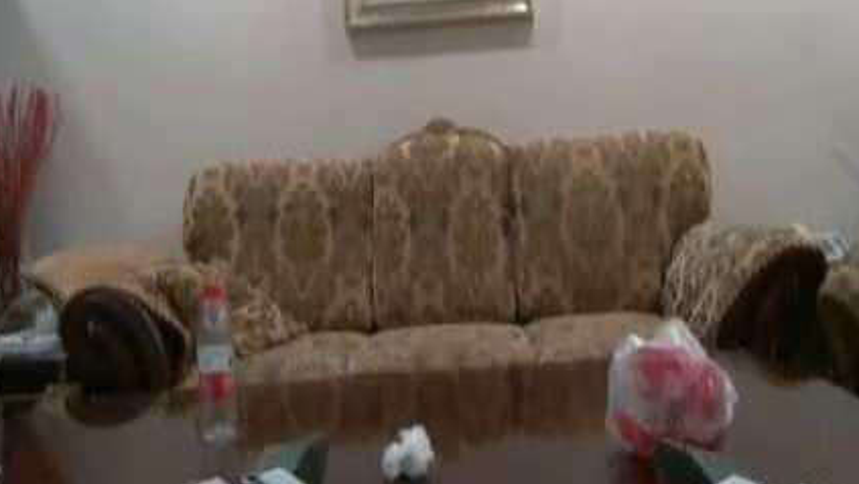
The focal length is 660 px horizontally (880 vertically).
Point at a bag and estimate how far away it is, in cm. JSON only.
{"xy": [671, 395], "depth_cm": 87.2}
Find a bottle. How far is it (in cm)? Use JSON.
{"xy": [214, 346], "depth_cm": 110.9}
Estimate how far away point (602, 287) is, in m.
2.338
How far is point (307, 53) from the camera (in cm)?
276.1
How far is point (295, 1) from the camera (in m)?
2.754
